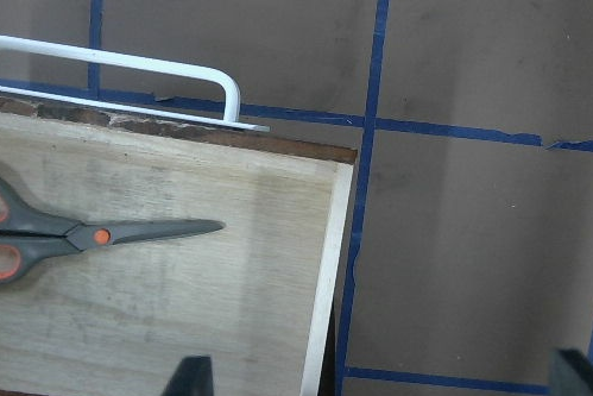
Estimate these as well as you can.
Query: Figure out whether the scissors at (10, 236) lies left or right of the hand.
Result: left
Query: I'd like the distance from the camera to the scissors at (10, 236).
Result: 0.356 meters
